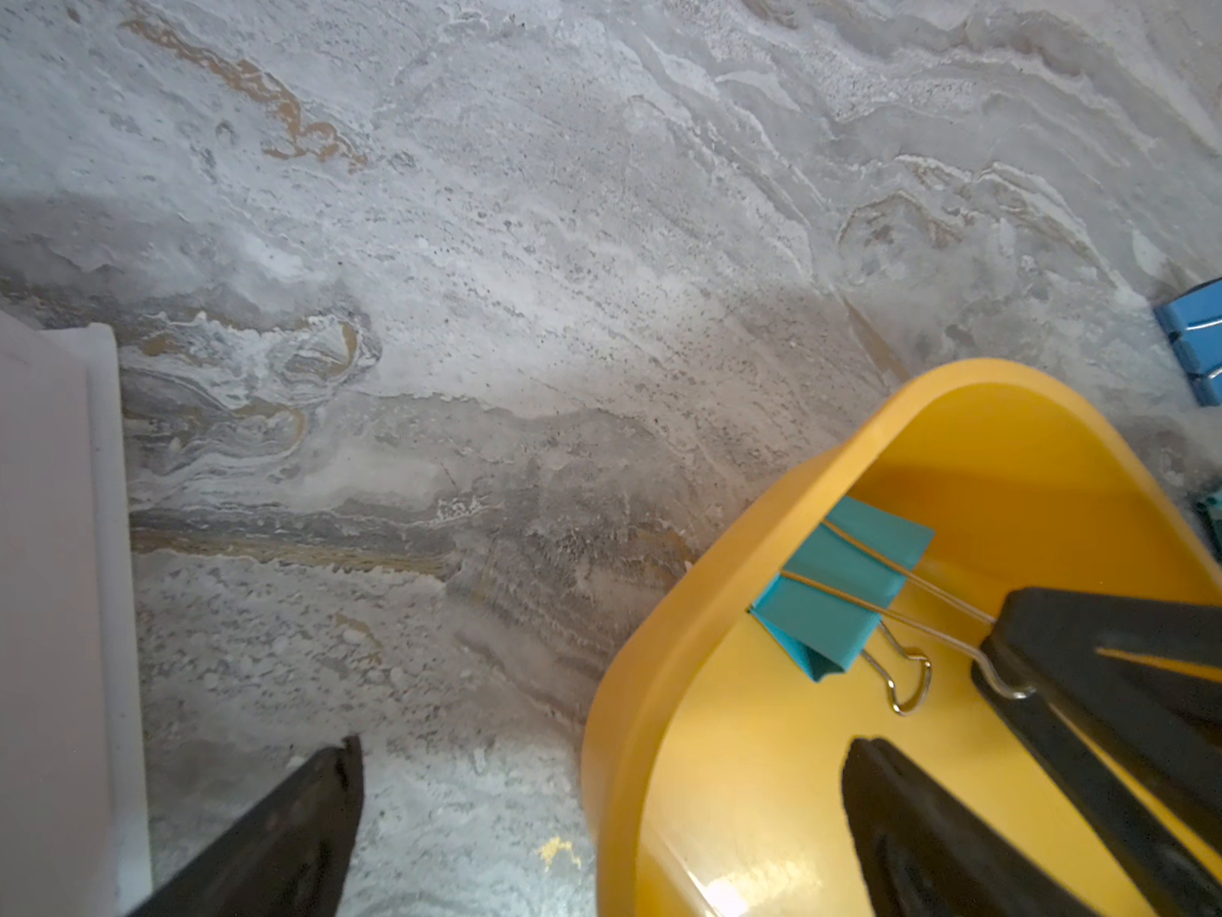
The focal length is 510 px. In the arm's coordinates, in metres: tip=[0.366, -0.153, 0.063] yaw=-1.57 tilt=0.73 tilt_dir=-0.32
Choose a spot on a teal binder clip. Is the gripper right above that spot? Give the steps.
Teal binder clip: pixel (844, 584)
Spot straight below the gripper: (607, 753)
Error right in the image ≈ 0.075 m
Error up in the image ≈ 0.028 m
Image right, in the arm's axes = (cos(yaw), sin(yaw)) = (cos(-1.57), sin(-1.57)) = (0.001, -1.000)
Image up, in the arm's axes = (-sin(yaw), cos(yaw)) = (1.000, 0.001)
Move = error right × image right + error up × image up = 0.075 × (0.001, -1.000) + 0.028 × (1.000, 0.001) = (0.028, -0.075) m
New position = tip + move = (0.366, -0.153) + (0.028, -0.075) = (0.394, -0.228) m
Length of the move = √(0.028² + (-0.075)²) = 0.080 m
Lined up (within 0.02 m)? 0.080 ≥ 0.02, so no
